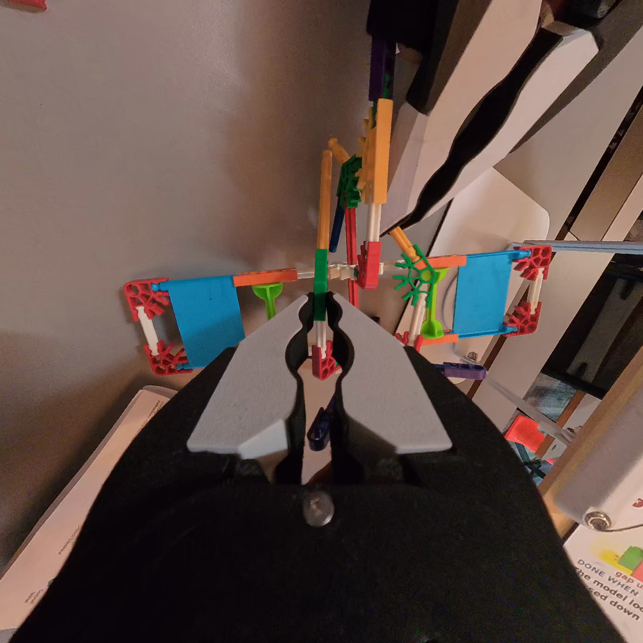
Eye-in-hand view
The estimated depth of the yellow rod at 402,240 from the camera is 6 in.
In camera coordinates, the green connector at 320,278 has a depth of 5 in.
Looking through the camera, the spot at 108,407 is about 7 in away.
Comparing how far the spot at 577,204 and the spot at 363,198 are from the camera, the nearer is the spot at 363,198.
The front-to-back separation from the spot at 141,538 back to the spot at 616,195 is 12 in.
